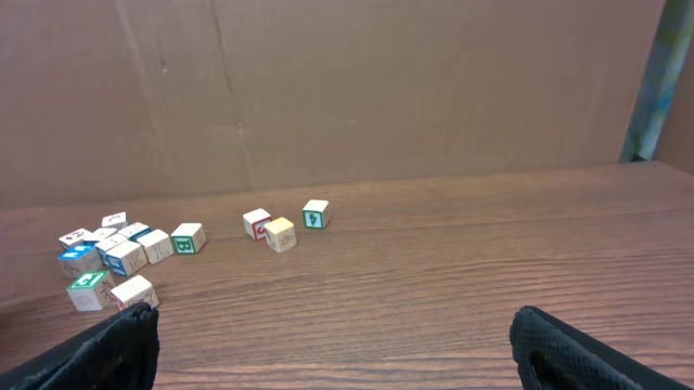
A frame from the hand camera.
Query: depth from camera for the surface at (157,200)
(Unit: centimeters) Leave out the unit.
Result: 63.8
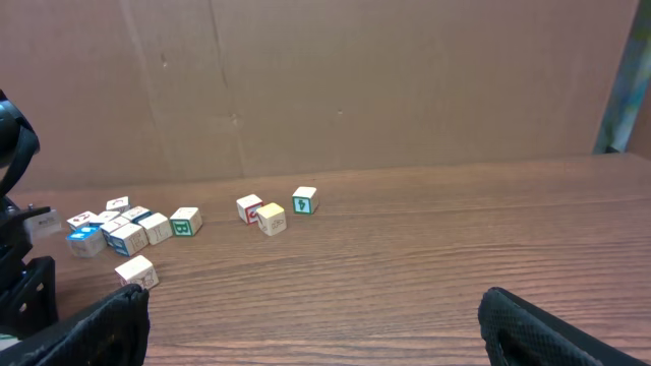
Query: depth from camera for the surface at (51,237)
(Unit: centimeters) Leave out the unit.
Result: 49.4
